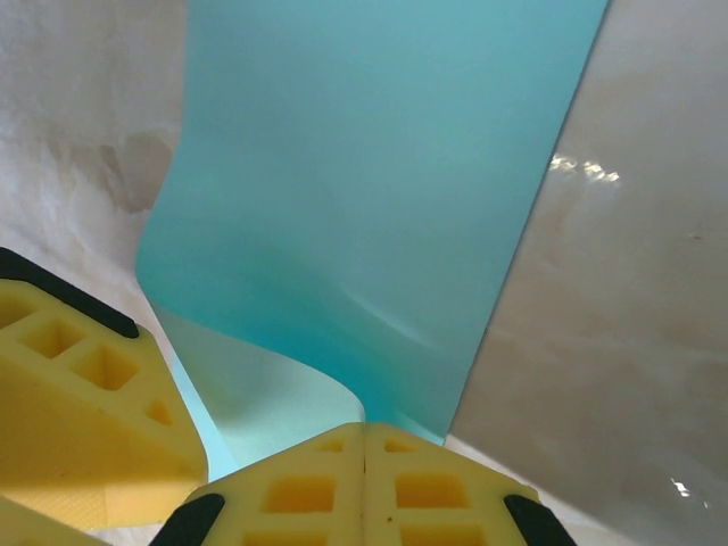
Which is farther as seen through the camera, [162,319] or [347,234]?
[162,319]

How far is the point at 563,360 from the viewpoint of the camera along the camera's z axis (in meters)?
0.082

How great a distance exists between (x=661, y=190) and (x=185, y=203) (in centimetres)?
11.4

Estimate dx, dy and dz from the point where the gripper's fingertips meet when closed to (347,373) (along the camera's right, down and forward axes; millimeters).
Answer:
(-5, -12, 17)

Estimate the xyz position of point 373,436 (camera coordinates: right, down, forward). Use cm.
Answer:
(0.2, 2.9, 8.3)

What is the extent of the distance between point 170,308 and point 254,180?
59 millimetres

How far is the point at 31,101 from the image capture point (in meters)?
0.162

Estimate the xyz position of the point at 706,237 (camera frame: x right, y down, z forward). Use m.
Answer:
(0.051, -0.006, 0.066)

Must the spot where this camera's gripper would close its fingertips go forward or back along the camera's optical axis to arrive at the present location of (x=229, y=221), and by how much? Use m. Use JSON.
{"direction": "forward", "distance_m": 0.027}

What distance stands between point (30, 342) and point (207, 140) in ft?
0.208

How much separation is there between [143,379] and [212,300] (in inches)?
1.69

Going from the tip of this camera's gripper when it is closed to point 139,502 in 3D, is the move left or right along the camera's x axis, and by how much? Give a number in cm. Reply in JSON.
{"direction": "left", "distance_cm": 4.1}

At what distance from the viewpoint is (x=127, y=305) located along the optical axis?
158 millimetres

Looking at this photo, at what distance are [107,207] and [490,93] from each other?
0.432 ft

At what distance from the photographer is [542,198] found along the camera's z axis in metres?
0.078

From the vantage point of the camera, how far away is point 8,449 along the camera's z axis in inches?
2.98

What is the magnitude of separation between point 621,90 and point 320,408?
0.315 ft

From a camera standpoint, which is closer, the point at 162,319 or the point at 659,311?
the point at 659,311

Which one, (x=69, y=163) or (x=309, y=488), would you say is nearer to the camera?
(x=309, y=488)

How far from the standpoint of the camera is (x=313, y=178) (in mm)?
102

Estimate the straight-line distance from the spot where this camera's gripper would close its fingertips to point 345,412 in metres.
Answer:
0.022

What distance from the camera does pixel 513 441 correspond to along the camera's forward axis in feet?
0.298

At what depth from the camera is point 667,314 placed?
0.071m

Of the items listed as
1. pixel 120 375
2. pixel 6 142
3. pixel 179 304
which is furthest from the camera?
pixel 6 142

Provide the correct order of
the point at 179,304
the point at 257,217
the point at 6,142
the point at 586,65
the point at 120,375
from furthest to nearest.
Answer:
the point at 6,142, the point at 179,304, the point at 257,217, the point at 120,375, the point at 586,65

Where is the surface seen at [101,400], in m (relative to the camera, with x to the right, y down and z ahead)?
(-0.048, 0.022, 0.081)

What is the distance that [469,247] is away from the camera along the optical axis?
0.284ft
